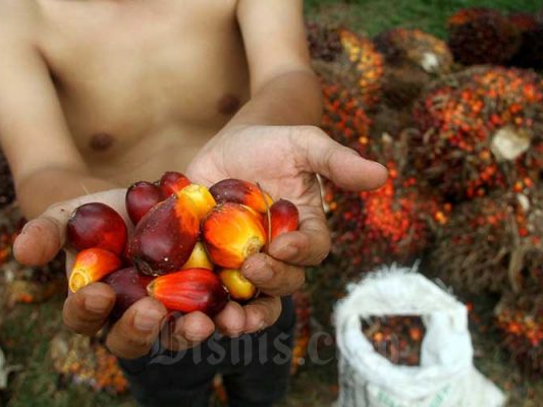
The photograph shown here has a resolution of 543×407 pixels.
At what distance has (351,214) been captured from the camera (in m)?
2.62

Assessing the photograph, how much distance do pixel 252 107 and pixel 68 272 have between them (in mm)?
655

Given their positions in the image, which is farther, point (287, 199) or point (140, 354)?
point (287, 199)

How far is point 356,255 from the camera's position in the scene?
2.66 meters

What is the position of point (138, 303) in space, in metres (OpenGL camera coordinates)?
(-0.24, -0.18, -1.05)

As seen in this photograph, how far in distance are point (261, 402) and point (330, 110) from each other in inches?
51.0

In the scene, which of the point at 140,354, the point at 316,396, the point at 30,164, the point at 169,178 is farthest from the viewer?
the point at 316,396

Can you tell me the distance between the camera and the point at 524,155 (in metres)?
2.62

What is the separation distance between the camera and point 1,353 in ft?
8.59

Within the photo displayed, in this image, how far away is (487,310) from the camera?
2.80 m

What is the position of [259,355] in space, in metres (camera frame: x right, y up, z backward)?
(-0.04, -0.50, -1.94)

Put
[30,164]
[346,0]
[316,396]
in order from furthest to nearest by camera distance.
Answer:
[346,0] → [316,396] → [30,164]

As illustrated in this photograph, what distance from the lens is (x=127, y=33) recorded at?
188 centimetres

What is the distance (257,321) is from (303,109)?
2.48 feet

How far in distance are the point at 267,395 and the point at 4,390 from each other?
1245 mm

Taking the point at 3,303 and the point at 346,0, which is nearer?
the point at 3,303

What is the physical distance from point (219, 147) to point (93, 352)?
1.48m

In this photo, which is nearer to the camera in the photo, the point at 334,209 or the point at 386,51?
the point at 334,209

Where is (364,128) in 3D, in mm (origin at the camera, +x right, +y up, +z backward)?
(427, 345, -2730)

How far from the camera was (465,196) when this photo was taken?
277cm

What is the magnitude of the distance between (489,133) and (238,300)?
68.9 inches

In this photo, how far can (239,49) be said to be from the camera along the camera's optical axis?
2010mm

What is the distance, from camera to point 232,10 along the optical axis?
6.28ft
